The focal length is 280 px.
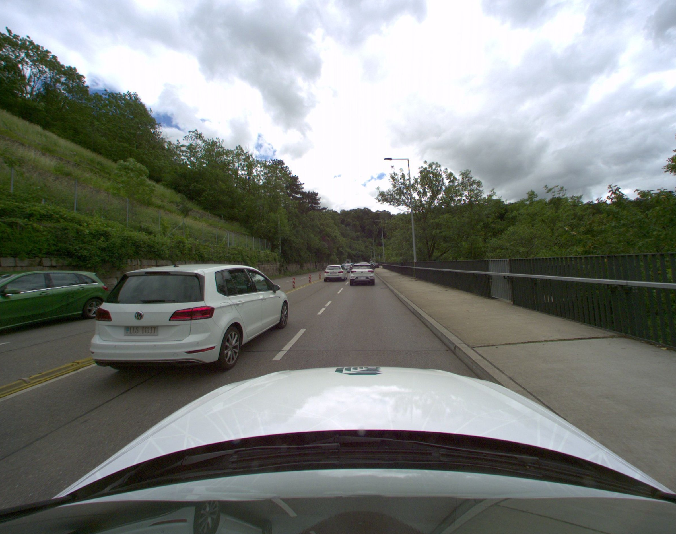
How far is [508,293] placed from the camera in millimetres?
7805

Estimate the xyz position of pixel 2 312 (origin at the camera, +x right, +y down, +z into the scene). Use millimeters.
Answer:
(-7946, 1053, 7077)

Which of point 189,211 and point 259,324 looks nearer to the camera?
point 259,324

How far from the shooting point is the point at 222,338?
3.97 meters

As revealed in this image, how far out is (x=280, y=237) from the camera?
137 feet

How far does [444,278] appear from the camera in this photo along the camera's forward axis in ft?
46.4

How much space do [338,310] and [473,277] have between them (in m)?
5.33

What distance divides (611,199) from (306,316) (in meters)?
8.95

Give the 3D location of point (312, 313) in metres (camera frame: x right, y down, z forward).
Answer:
(-0.78, 1.45, 8.83)

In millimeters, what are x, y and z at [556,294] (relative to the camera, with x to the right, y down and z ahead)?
(4779, 583, 5780)

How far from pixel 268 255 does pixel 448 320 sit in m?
30.0

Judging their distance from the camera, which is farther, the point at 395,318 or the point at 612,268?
the point at 395,318

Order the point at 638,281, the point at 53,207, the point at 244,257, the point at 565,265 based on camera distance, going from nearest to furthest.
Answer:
the point at 638,281 → the point at 565,265 → the point at 53,207 → the point at 244,257

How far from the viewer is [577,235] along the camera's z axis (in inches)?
274

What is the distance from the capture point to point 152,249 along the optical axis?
15.7 m

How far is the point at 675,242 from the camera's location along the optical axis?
566 centimetres

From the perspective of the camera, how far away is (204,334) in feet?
11.6

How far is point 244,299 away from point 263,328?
3.42 ft

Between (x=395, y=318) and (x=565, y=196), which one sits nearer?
(x=395, y=318)

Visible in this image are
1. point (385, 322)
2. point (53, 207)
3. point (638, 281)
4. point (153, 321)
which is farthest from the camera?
point (53, 207)

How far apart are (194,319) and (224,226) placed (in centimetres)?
3642

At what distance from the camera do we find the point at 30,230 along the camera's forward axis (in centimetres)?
1030

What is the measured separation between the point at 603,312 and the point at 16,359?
1045 centimetres
